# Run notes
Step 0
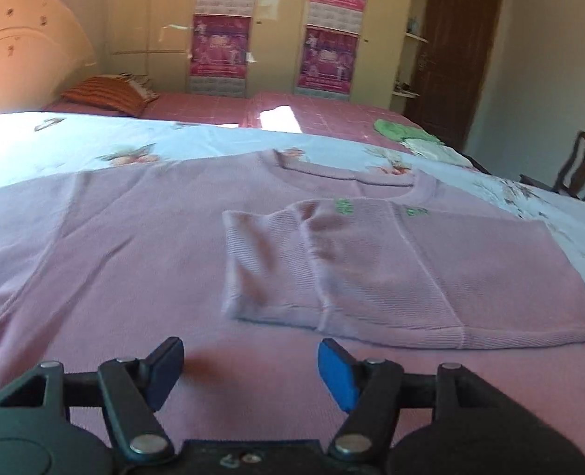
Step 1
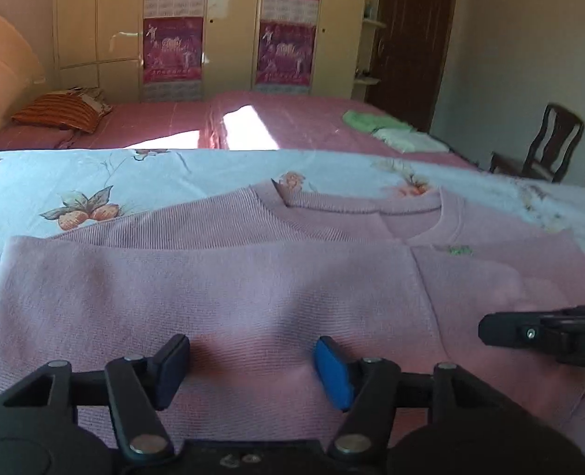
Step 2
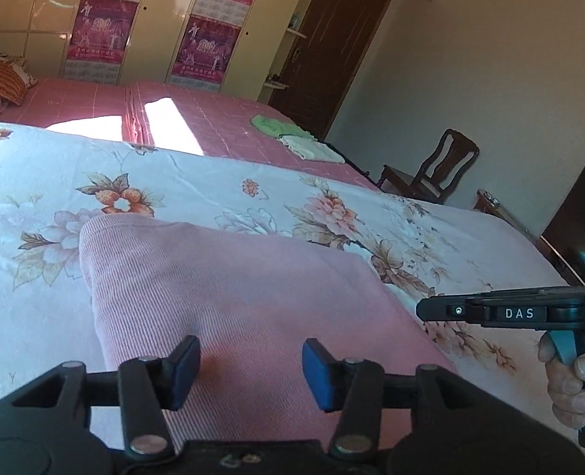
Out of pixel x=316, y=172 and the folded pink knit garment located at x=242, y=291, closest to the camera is the folded pink knit garment located at x=242, y=291.
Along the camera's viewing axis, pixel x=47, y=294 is 7.1 inches out.
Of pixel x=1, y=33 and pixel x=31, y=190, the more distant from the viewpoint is pixel x=1, y=33.
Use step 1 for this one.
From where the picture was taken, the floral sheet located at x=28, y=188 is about 9.1 inches away.
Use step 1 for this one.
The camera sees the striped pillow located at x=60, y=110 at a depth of 44.9 inches.
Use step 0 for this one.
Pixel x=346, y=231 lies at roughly 10.4 inches from the camera.
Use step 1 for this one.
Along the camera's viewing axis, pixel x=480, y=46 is 97.0 inches out.
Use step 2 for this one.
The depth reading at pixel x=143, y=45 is 73.2 inches.
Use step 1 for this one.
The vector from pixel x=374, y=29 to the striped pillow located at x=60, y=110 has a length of 95.2 inches.
